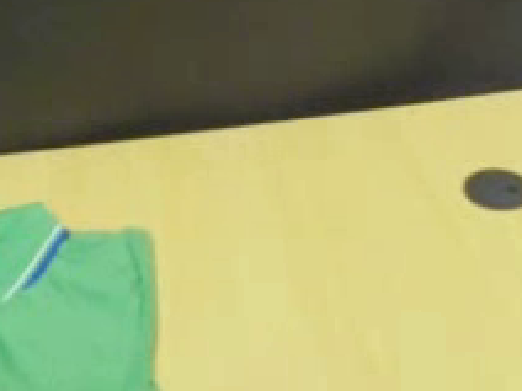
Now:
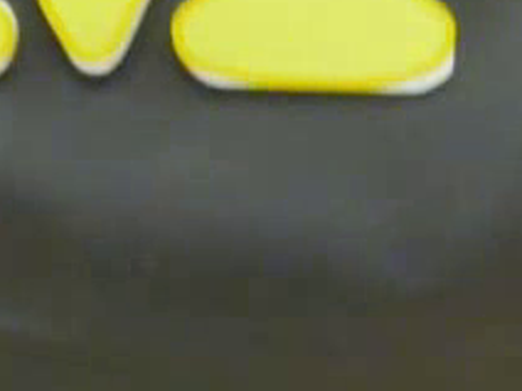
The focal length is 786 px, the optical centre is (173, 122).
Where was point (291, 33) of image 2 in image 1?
out of view
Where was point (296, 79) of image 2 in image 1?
out of view
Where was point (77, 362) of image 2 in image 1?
out of view
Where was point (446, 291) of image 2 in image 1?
out of view
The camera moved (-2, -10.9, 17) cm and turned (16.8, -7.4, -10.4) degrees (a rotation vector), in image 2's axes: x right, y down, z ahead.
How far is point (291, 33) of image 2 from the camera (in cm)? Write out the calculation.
In image 1: out of view, so can't triangulate
Estimated depth: about 40.4 cm
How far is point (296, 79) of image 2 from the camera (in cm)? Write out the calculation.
In image 1: out of view, so can't triangulate
Estimated depth: about 40.7 cm
